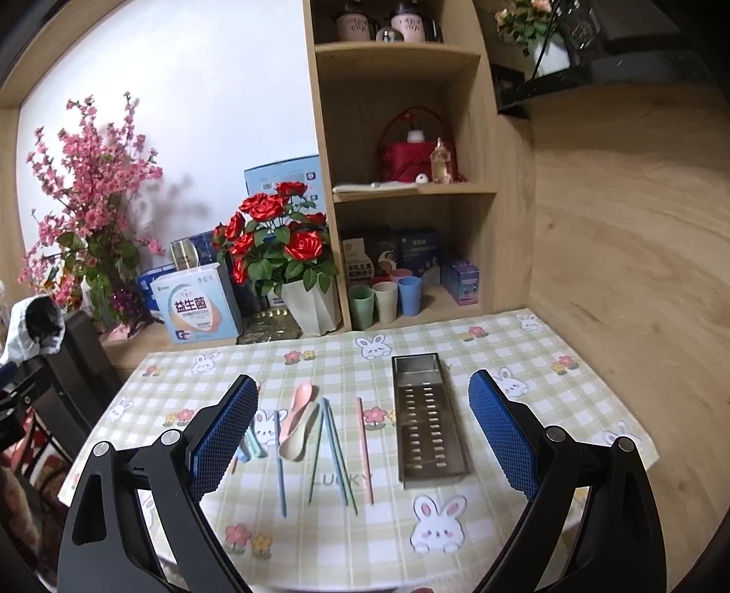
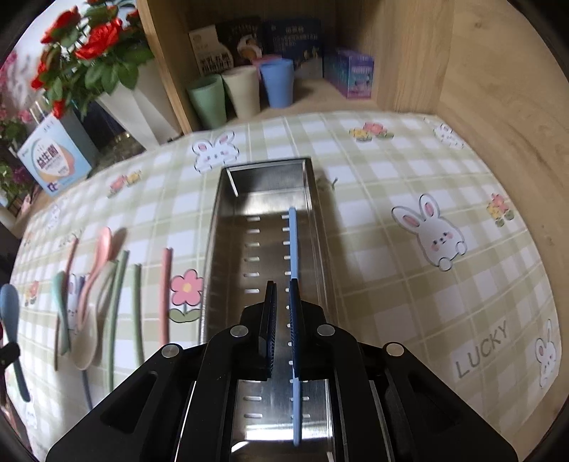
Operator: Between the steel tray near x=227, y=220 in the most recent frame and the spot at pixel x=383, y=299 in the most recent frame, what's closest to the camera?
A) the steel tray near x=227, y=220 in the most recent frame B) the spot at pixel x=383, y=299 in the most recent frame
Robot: B)
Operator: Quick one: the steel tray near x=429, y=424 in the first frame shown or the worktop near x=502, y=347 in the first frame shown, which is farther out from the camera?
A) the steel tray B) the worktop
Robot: B)
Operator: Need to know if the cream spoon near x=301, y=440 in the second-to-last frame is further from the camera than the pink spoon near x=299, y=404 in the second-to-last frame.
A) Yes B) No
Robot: B)
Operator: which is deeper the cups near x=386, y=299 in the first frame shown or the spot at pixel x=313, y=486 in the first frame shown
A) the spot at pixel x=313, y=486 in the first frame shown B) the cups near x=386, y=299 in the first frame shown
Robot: B)
